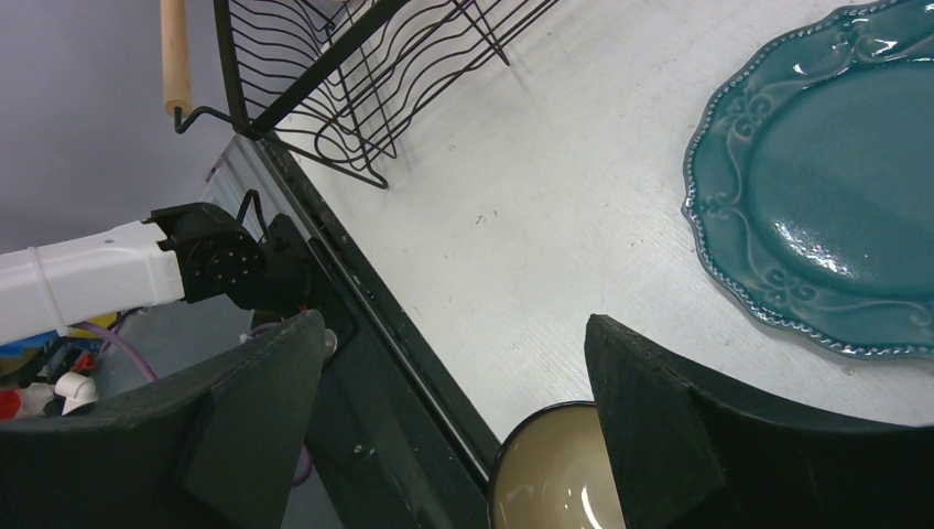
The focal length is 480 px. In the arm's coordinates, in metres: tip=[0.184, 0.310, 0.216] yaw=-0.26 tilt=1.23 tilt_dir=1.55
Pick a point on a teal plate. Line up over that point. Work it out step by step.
Teal plate: at (808, 160)
Where the gripper would land: (632, 365)
Gap right in the image ~ 0.117 m
Gap up in the image ~ 0.114 m
Image right, in the arm's axes = (cos(yaw), sin(yaw)) = (cos(-0.26), sin(-0.26)) = (0.966, -0.257)
Image up, in the arm's axes = (-sin(yaw), cos(yaw)) = (0.257, 0.966)
Move = gap right * image right + gap up * image up = 0.117 * (0.966, -0.257) + 0.114 * (0.257, 0.966) = (0.142, 0.080) m
New position = tip + move = (0.184, 0.310) + (0.142, 0.080) = (0.326, 0.390) m
Length of the move = sqrt(0.142**2 + 0.080**2) = 0.163 m
Lined up before the move (within 0.02 m)? 0.163 >= 0.02, so no
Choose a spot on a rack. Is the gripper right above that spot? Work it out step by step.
Rack: at (335, 66)
Where the gripper would land: (632, 365)
Gap right in the image ~ -0.144 m
Gap up in the image ~ 0.201 m
Image right, in the arm's axes = (cos(yaw), sin(yaw)) = (cos(-0.26), sin(-0.26)) = (0.966, -0.257)
Image up, in the arm's axes = (-sin(yaw), cos(yaw)) = (0.257, 0.966)
Move = gap right * image right + gap up * image up = -0.144 * (0.966, -0.257) + 0.201 * (0.257, 0.966) = (-0.087, 0.231) m
New position = tip + move = (0.184, 0.310) + (-0.087, 0.231) = (0.097, 0.541) m
Length of the move = sqrt((-0.087)**2 + 0.231**2) = 0.247 m
Lined up (within 0.02 m)? 0.247 >= 0.02, so no
